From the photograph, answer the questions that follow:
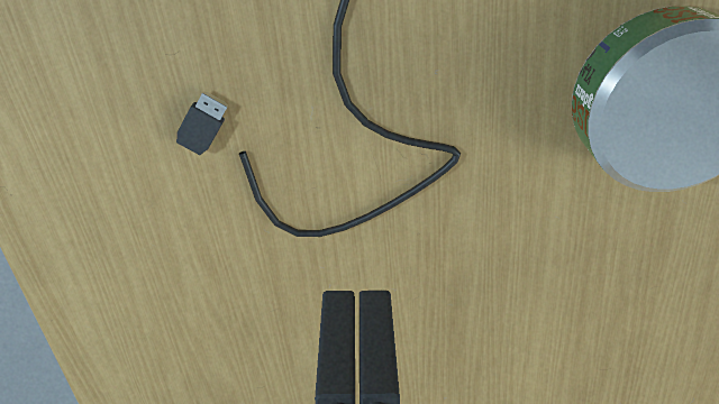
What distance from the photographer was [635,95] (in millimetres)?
257

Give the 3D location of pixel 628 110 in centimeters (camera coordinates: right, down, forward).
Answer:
(12.3, -4.2, 26.1)

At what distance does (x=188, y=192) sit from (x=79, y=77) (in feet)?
0.27

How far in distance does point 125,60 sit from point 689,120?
273 mm

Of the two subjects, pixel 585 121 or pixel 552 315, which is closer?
pixel 585 121

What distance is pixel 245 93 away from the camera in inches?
11.68

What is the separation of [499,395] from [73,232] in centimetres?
30.4

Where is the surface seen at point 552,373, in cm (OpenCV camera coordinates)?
(13.3, 11.9, 39.6)

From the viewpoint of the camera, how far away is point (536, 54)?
0.930ft

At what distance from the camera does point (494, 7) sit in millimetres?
273

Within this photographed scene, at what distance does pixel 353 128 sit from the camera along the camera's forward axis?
12.03 inches

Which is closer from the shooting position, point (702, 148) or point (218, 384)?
point (702, 148)

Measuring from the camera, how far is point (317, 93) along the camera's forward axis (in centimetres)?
29.6

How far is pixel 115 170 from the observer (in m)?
0.32

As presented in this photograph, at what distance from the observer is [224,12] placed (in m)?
0.28

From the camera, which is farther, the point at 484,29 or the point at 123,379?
the point at 123,379

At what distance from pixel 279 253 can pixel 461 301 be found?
119 mm
